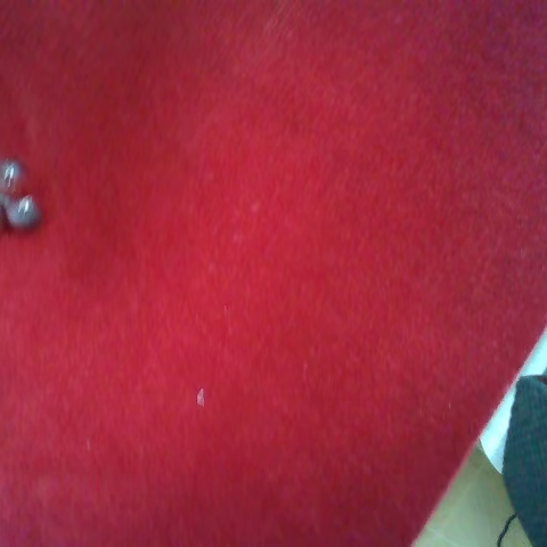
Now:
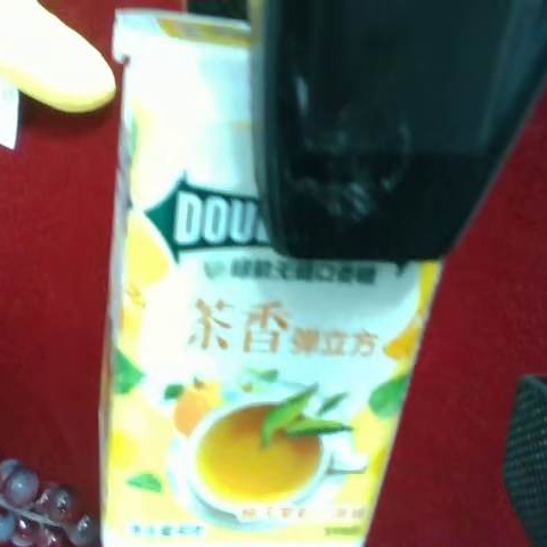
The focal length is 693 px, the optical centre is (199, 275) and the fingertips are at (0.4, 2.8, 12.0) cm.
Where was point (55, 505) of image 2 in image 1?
[2, 175]
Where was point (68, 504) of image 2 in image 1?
[15, 177]
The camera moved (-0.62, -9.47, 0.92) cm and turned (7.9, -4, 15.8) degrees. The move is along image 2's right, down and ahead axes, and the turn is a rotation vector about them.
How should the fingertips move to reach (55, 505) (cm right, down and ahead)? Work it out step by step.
Match in image 1: (2, 175)
Lens distortion: small
Corrected for the turn = (2, 175) rotated by (-7.9, 4, -15.8) degrees = (47, 320)
Parallax in y = 320 - 505 = -185 px
Pixels from centre = 320 - 275 = 45 px
Depth = (focal length · move down - pixels from centre · move ahead) / parallax = (693 · (-9.47) - 45 · 0.92) / (-185) = (-6562.71 - 41.4) / (-185) = -6604.11 / (-185) = 35.7 cm
Right of the camera = (x - centre x) · depth / focal length = (55 - 199) · 35.7 / 693 = -7.4 cm
Down from the camera = (y - centre y) · depth / focal length = (505 - 275) · 35.7 / 693 = 11.8 cm
From the fingertips = (right, down, depth) - fingertips = (-7.4, 11.8, 35.7) - (0.4, 2.8, 12.0) = (-7.8, 9.0, 23.7) cm
Between the fingers? no
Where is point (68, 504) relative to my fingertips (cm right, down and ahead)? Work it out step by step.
Match in image 1: (15, 177)
Lens distortion: small
Corrected for the turn = (15, 177) rotated by (-7.9, 4, -15.8) degrees = (60, 319)
Parallax in y = 319 - 504 = -185 px
Pixels from centre = 319 - 275 = 44 px
Depth = (focal length · move down - pixels from centre · move ahead) / parallax = (693 · (-9.47) - 44 · 0.92) / (-185) = (-6562.71 - 40.48) / (-185) = -6603.19 / (-185) = 35.7 cm
Right of the camera = (x - centre x) · depth / focal length = (68 - 199) · 35.7 / 693 = -6.7 cm
Down from the camera = (y - centre y) · depth / focal length = (504 - 275) · 35.7 / 693 = 11.8 cm
From the fingertips = (right, down, depth) - fingertips = (-6.7, 11.8, 35.7) - (0.4, 2.8, 12.0) = (-7.1, 9.0, 23.7) cm
Between the fingers? no
